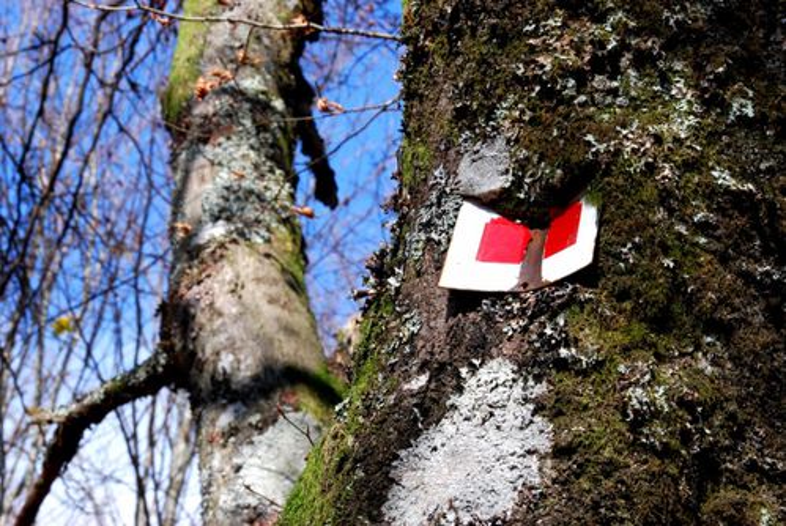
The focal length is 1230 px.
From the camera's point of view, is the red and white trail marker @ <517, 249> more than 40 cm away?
yep
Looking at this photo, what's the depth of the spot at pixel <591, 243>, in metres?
Roughly 0.767 m from the viewpoint.
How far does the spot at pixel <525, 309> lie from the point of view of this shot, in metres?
Roughly 0.773 m from the viewpoint.
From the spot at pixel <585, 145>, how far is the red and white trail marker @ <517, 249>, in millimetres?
Close to 81 mm.
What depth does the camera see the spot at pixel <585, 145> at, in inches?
Somewhere near 31.5 in.
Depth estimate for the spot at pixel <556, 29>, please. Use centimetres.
84.2 cm or so.
